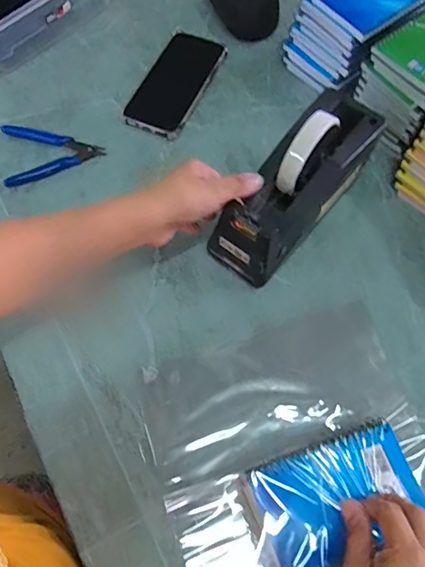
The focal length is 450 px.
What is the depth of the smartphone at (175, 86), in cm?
59.0
